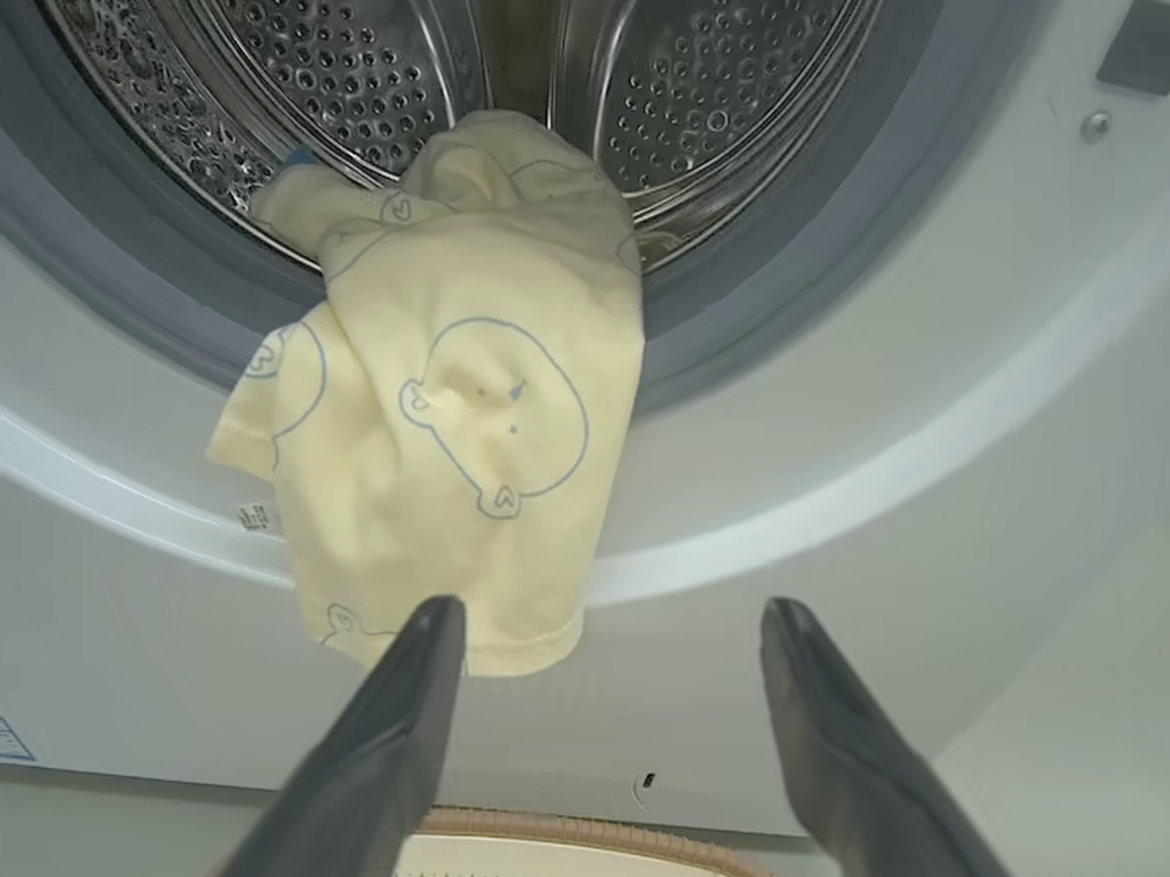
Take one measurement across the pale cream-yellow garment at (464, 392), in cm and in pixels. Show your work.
Actual size ≈ 13.5 cm
Endpoints: (256, 356), (626, 421)
Size in pixels = √((626 − 256)² + (421 − 356)²) = 376 px
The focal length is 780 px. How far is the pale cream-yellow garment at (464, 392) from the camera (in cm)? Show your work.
Depth = focal length × actual size / size in pixels = 780 × 13.5 / 376 = 28.0 cm
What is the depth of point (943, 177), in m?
0.233
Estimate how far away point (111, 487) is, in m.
0.313
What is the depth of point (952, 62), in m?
0.210
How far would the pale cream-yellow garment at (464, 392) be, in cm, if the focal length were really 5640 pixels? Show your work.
Depth = focal length × actual size / size in pixels = 5640 × 13.5 / 376 = 202.5 cm
